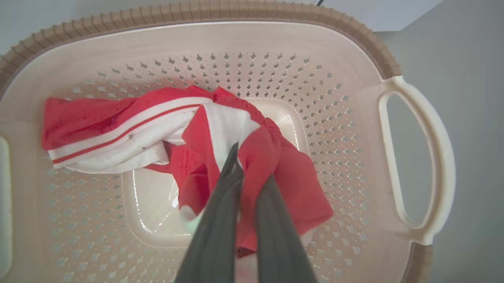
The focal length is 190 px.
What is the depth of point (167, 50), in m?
0.163
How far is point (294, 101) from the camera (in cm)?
24.3
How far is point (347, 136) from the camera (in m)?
0.182
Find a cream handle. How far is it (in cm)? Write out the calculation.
Pixel: (422, 232)
Edge pixels: (406, 83), (434, 235)
Apparent span = sqrt((434 - 406)^2 + (235 - 83)^2) = 155 px
Actual span: about 9.8 cm
Distance from the camera = focal length * actual span / apparent span = 190 * 9.8 / 155 = 12.0 cm
